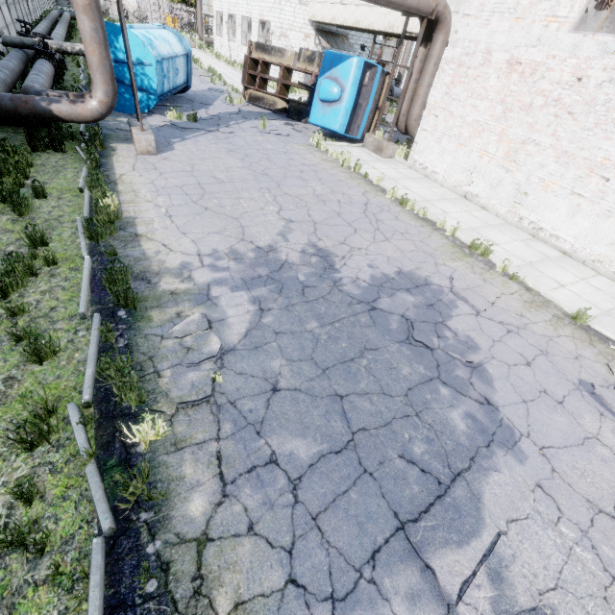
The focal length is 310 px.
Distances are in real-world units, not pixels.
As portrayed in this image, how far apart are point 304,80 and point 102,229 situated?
92.0ft

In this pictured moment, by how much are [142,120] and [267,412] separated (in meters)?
11.2

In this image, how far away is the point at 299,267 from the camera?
6469 mm

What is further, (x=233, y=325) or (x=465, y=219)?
(x=465, y=219)

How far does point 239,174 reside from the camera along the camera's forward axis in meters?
9.80

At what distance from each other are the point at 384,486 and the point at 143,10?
78.2m

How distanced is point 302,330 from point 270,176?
6.94 m

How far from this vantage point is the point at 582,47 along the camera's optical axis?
8156 millimetres

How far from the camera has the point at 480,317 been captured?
619 cm

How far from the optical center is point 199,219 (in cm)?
728

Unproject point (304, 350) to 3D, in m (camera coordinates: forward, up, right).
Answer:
(4.80, -0.67, -0.05)

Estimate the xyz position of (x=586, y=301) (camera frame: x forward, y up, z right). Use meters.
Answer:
(7.36, 0.15, 6.68)

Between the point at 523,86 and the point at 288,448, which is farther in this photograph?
the point at 523,86

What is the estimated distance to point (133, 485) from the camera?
2.89m

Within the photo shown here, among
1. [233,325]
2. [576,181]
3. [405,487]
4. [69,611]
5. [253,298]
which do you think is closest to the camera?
[69,611]

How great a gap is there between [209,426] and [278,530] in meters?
1.35

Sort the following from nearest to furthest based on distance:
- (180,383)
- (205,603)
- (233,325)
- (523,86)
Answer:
(205,603) < (180,383) < (233,325) < (523,86)

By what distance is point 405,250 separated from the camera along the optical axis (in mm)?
7805

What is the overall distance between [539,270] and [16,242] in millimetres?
11752

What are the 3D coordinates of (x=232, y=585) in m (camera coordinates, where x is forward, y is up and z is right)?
(2.68, -2.43, -0.66)

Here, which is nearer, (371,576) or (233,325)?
(371,576)

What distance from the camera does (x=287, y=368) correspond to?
177 inches

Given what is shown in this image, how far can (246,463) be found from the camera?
135 inches
